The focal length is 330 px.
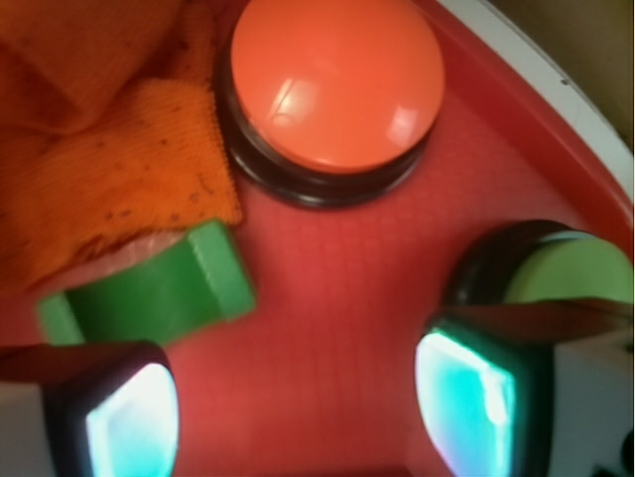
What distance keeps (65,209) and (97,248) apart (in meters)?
0.019

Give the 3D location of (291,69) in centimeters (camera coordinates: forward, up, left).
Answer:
(9.7, 5.2, 0.3)

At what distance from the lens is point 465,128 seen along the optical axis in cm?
14.0

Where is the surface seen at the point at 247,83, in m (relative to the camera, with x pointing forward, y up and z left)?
(0.098, 0.049, 0.016)

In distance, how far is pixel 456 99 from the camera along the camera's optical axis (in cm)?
14.0

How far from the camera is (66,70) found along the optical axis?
0.277 feet

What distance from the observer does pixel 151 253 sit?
12.3cm

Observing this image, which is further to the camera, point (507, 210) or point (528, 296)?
point (507, 210)

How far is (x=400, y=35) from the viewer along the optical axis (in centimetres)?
10.0

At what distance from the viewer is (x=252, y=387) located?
0.125 m

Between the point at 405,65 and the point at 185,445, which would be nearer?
the point at 405,65

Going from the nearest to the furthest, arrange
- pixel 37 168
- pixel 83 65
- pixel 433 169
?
pixel 83 65 → pixel 37 168 → pixel 433 169

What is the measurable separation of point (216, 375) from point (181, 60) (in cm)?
12.1

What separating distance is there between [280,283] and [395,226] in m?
0.052

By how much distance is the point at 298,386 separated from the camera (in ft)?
0.416

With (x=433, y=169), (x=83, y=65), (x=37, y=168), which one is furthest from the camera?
(x=433, y=169)

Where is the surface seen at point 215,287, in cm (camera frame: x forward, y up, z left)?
(9.7, -1.3, 2.5)

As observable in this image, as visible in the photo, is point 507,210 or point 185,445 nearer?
point 185,445

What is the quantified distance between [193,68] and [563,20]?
18.4 cm

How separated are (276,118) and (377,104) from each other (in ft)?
0.103

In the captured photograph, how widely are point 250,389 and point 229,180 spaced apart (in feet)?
0.259

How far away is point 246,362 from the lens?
0.409 feet

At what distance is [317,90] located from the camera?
0.098 metres
